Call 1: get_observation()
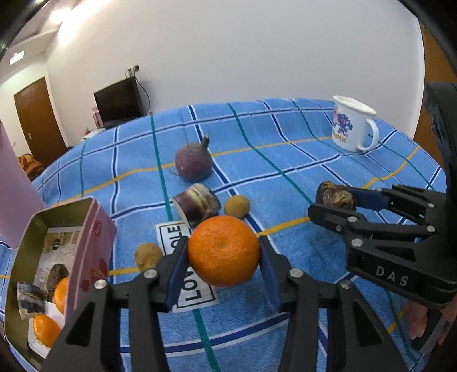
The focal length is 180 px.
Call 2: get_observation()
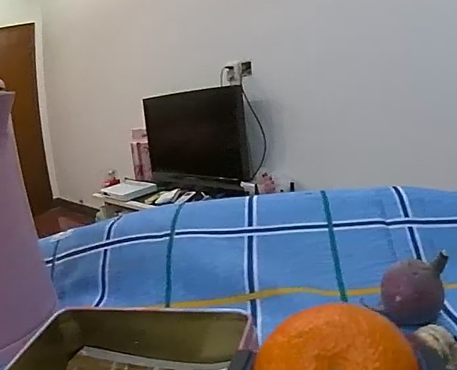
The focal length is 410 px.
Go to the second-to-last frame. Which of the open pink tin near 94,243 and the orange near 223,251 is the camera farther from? open pink tin
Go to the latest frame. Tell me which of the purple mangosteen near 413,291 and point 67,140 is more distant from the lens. point 67,140
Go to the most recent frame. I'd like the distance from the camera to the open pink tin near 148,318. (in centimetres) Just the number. 25.7
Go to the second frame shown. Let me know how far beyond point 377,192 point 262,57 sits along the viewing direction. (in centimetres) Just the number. 139.8
